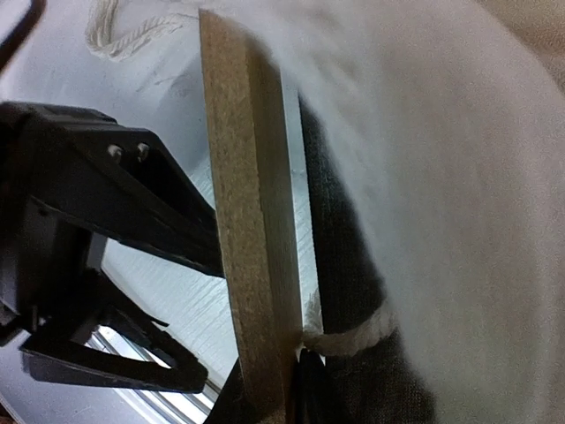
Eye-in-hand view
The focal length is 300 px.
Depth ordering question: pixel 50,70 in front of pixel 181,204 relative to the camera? No.
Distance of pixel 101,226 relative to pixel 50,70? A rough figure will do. About 212 mm.
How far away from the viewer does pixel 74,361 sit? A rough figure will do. Maybe 92 mm.
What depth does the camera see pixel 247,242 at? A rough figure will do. 60 mm or so.
